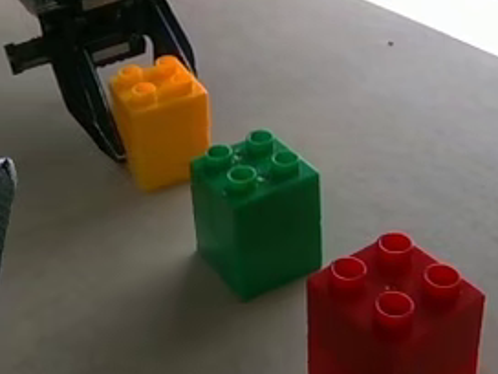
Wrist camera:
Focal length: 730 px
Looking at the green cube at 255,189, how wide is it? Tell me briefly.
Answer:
Something like 41 mm.
